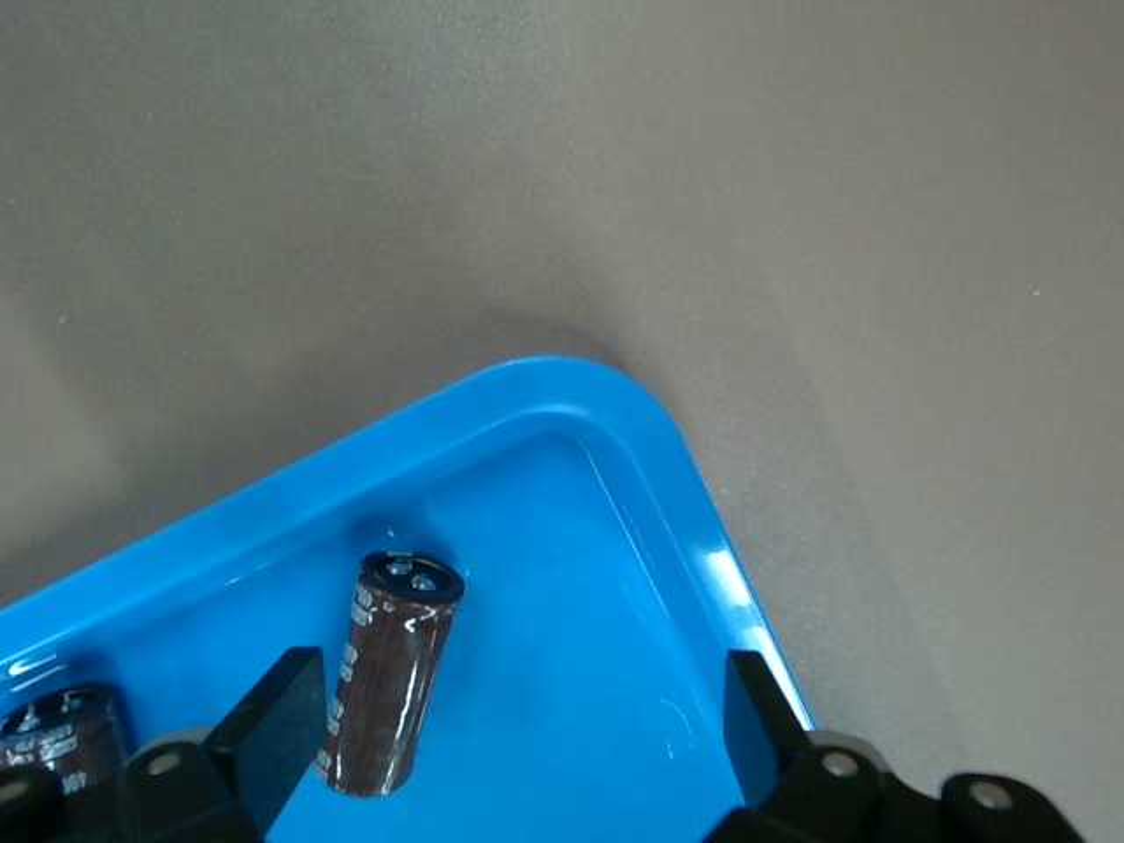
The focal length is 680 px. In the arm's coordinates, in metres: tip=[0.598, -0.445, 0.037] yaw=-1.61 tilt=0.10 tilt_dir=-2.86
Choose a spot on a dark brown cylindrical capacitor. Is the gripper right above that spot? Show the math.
Dark brown cylindrical capacitor: pixel (408, 596)
Where the gripper would land: (529, 610)
Error right in the image ≈ -0.030 m
Error up in the image ≈ 0.018 m
Image right, in the arm's axes = (cos(yaw), sin(yaw)) = (cos(-1.61), sin(-1.61)) = (-0.039, -0.999)
Image up, in the arm's axes = (-sin(yaw), cos(yaw)) = (0.999, -0.039)
Move = error right × image right + error up × image up = -0.030 × (-0.039, -0.999) + 0.018 × (0.999, -0.039) = (0.019, 0.029) m
Target = tip + move = (0.598, -0.445) + (0.019, 0.029) = (0.617, -0.416) m
Distance to move = √(0.019² + 0.029²) = 0.035 m
Lined up (within 0.02 m)? 0.035 ≥ 0.02, so no
